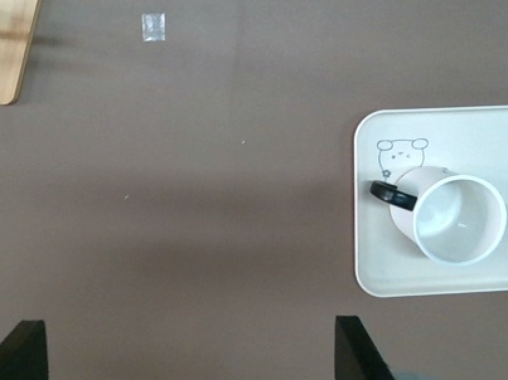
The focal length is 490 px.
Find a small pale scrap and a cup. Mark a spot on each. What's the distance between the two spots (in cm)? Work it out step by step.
Small pale scrap: pixel (151, 20), depth ≈ 53.6 cm
Cup: pixel (449, 212), depth ≈ 56.8 cm
Offset in the image plane ≈ 40.4 cm
Depth offset = 56.8 - 53.6 = 3.2 cm
Distance = √(offset in the image plane² + depth offset²) = √(40.4² + 3.2²) = 40.5 cm
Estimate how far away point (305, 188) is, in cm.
56.1
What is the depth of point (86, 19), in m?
0.533
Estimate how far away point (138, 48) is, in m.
0.538
